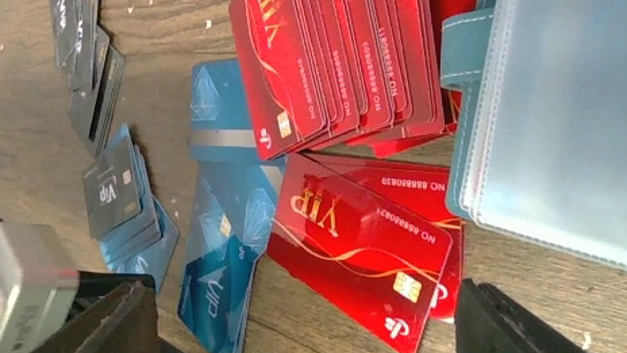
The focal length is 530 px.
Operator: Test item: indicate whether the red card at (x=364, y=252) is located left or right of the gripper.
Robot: Right.
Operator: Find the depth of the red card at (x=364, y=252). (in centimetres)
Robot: Around 21.4 cm.
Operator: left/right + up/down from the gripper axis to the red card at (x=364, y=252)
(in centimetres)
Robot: Right 2.4 cm, down 6.6 cm.
